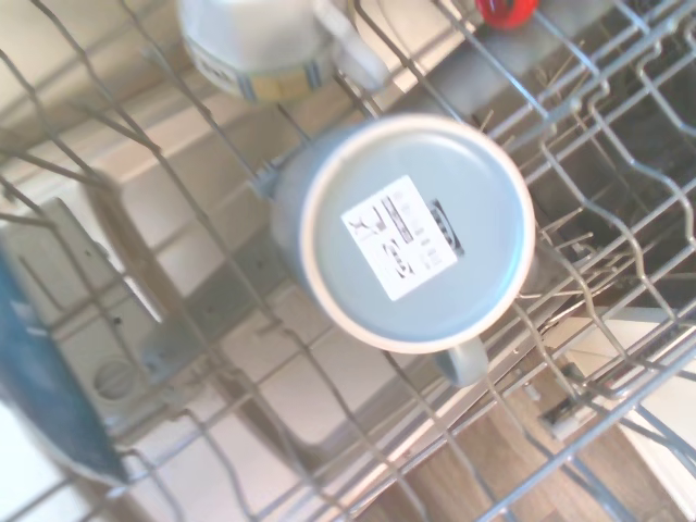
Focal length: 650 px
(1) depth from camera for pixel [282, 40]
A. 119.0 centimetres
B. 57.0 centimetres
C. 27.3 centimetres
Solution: C.
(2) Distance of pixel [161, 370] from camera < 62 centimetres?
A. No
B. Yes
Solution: B.
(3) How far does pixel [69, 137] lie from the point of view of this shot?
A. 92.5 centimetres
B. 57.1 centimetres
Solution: B.
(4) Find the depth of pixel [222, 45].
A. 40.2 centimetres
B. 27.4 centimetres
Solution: B.
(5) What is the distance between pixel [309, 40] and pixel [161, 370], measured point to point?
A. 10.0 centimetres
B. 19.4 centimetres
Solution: B.
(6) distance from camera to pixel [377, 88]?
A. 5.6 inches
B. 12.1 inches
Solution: B.
